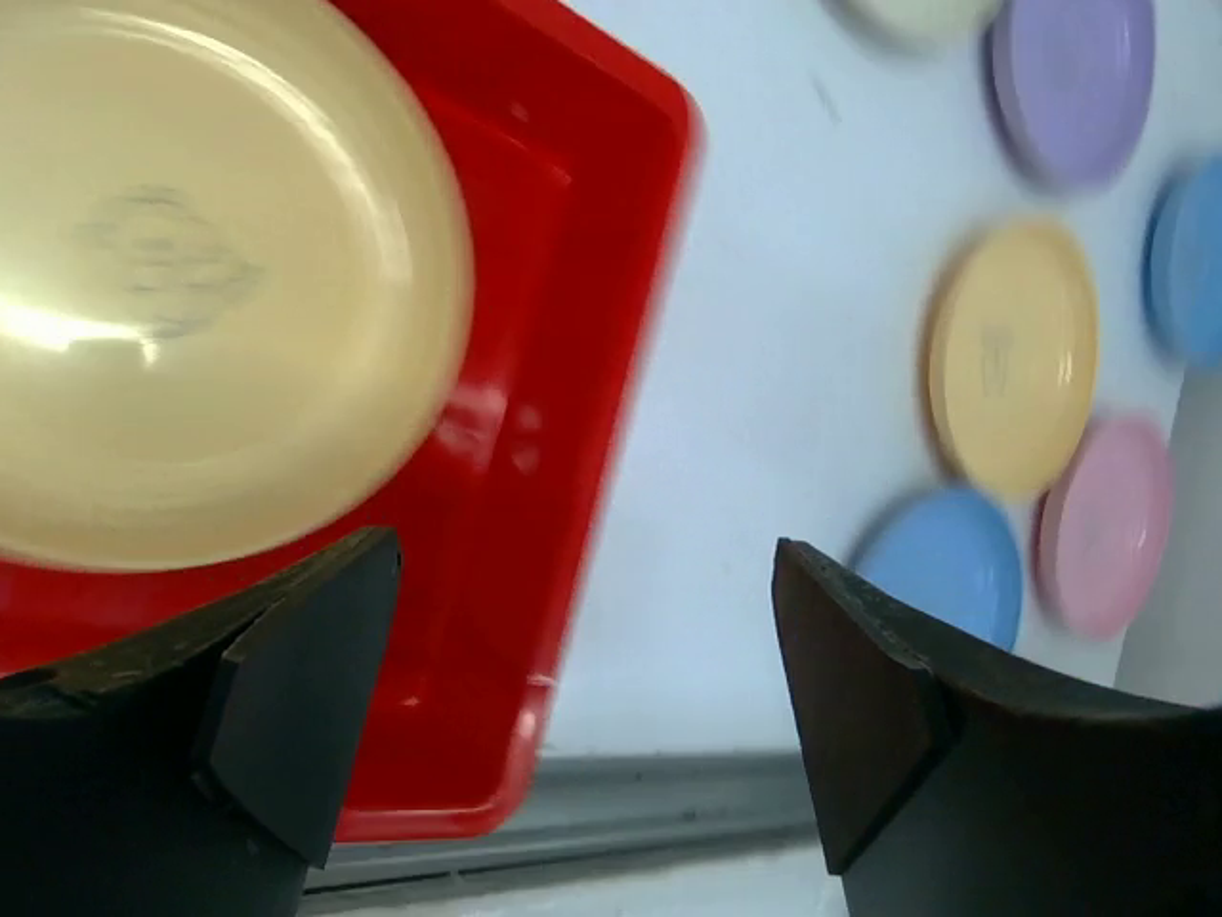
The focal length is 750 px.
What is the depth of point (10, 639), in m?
0.246
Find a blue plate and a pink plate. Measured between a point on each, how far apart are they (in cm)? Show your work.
Blue plate: at (1186, 234), depth ~ 67.3 cm
Pink plate: at (1104, 526), depth ~ 67.1 cm
Gap across the image ~ 27.6 cm
Depth gap = 67.3 - 67.1 = 0.2 cm
Distance = sqrt(gap across the image**2 + depth gap**2) = sqrt(27.6**2 + 0.2**2) = 27.6 cm
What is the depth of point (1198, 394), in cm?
75.8
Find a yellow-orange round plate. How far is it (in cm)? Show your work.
Location: (1016, 319)
Edge pixels: (1012, 224), (1012, 497)
Span in the image = 497 - 224 = 273 px
Actual span ~ 19.6 cm
Depth = focal length * actual span / span in the image = 750 * 19.6 / 273 = 53.8 cm
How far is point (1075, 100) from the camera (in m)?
0.554
